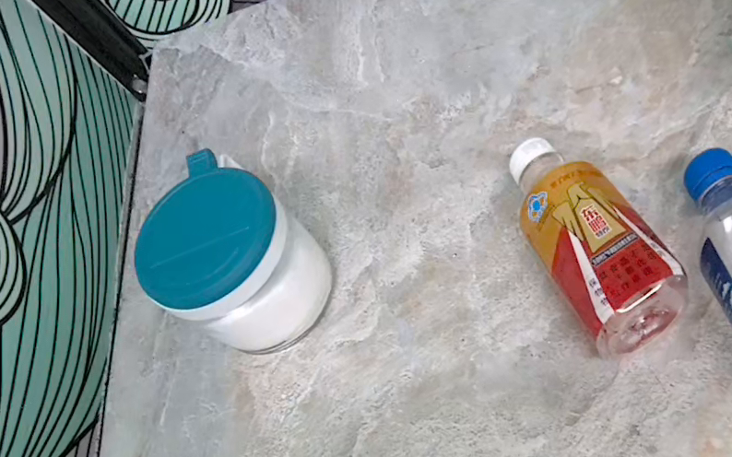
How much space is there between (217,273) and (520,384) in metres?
0.176

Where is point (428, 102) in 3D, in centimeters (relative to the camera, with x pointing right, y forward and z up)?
(5.1, 48.7, 8.7)

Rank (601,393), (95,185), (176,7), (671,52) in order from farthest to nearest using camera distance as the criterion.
(176,7) > (95,185) > (671,52) > (601,393)

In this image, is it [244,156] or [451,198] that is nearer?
[451,198]

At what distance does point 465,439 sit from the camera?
343 millimetres

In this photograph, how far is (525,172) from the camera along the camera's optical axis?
14.34 inches

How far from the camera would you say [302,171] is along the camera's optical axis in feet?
1.668

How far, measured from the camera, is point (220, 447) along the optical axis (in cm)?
41.8

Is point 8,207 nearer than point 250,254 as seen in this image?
No

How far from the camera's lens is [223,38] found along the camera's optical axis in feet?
2.076

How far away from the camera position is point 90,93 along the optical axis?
668 mm

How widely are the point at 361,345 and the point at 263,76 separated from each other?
26.7 cm

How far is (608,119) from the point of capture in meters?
0.406

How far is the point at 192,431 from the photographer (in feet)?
1.424

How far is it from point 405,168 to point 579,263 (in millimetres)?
188

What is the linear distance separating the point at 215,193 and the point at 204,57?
0.259 metres

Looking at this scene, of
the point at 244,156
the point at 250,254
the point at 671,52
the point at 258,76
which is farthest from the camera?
the point at 258,76

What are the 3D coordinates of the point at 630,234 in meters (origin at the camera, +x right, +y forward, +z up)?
(0.134, 0.296, -0.002)

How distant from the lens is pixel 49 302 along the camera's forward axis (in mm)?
547

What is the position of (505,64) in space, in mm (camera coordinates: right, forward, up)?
(107, 473, 115)

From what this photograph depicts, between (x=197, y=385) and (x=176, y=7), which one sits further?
(x=176, y=7)

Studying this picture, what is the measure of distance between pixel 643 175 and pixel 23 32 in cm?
51.3

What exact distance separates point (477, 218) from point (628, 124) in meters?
0.118
